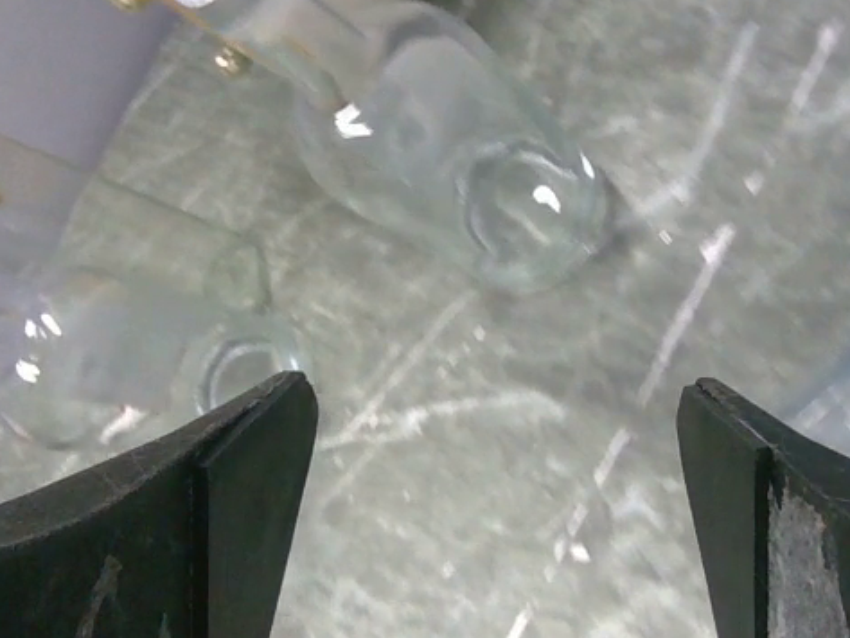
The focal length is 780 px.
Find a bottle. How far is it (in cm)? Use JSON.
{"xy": [435, 146], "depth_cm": 31.1}
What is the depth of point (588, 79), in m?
0.444
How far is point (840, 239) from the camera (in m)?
0.362
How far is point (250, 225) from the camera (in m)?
0.538
